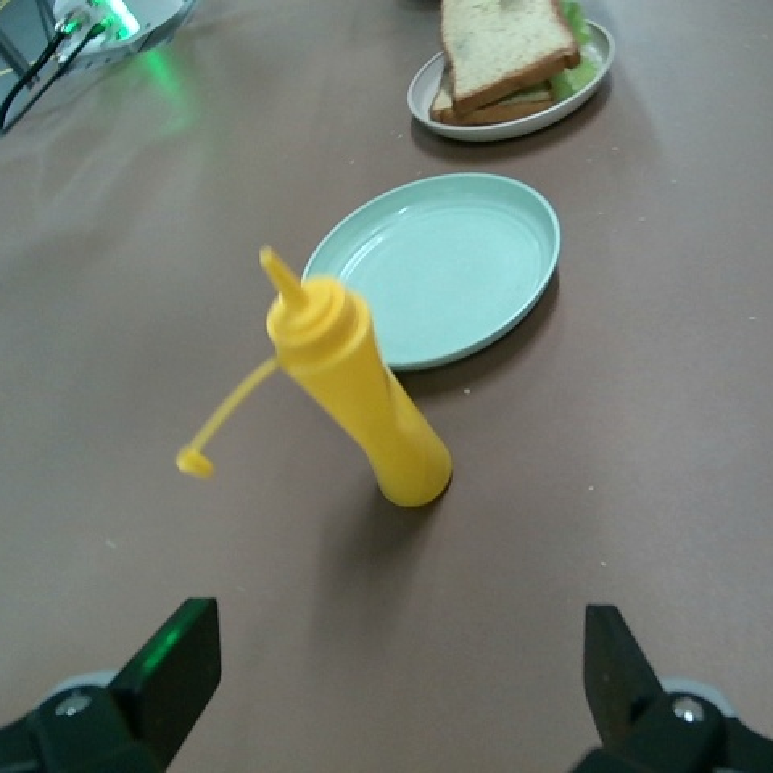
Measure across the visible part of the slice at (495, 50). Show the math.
True size ≈ 12.5 cm
Endpoints: (448, 58), (574, 38)
Apparent size = √((574 - 448)² + (58 - 38)²) = 128 px
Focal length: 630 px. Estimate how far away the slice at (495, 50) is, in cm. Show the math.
Distance = focal length × true size / apparent size = 630 × 12.5 / 128 = 61.5 cm
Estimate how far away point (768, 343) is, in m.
0.364
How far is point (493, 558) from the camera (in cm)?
33.0
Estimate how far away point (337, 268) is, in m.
0.496
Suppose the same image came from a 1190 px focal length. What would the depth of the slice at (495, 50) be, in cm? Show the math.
Distance = focal length × true size / apparent size = 1190 × 12.5 / 128 = 116.2 cm
